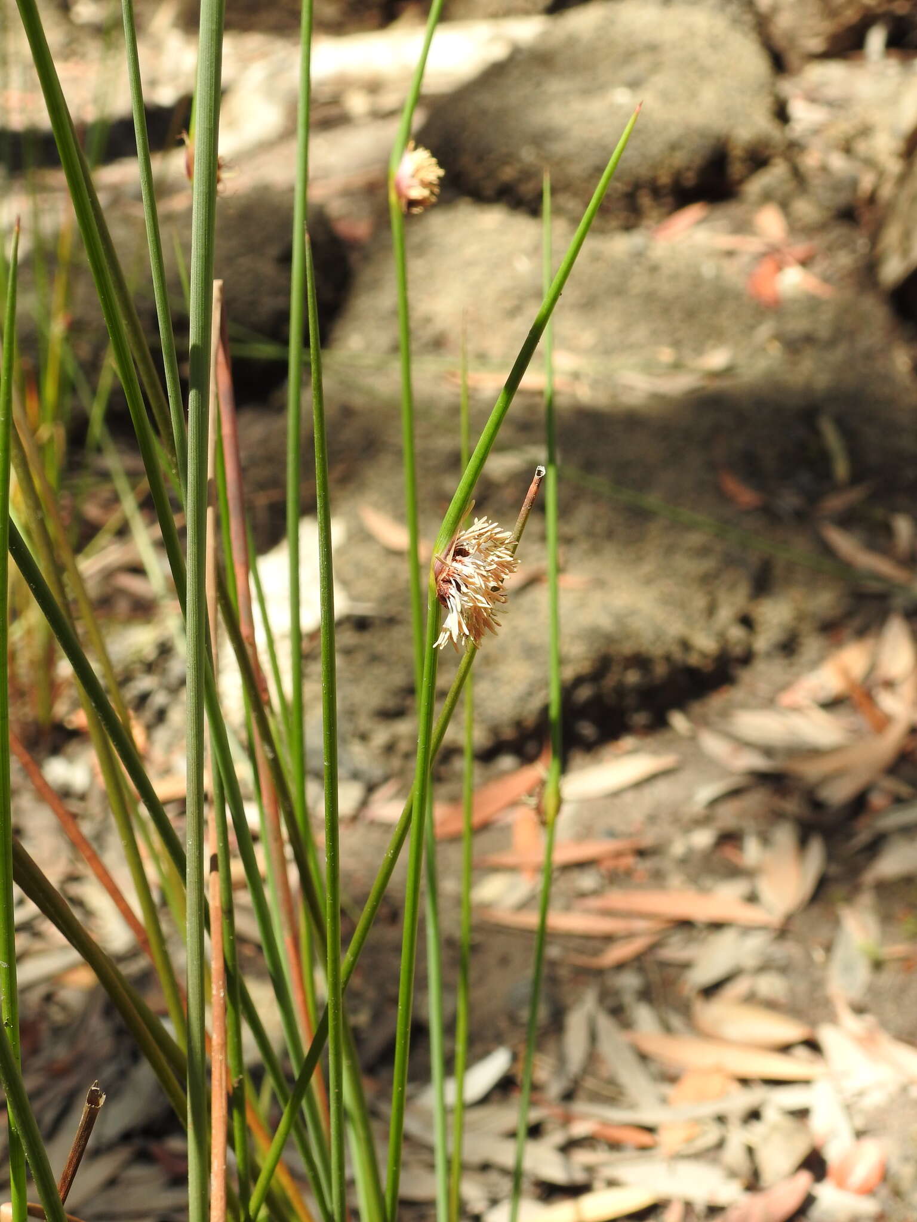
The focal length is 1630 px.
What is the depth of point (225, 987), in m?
0.316
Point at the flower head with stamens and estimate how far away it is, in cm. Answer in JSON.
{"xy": [473, 582], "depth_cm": 25.0}
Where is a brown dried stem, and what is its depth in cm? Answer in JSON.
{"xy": [79, 842], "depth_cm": 34.2}
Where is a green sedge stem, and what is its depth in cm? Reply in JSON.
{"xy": [529, 349], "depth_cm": 24.9}
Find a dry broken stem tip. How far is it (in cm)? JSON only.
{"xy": [81, 1139], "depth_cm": 27.5}
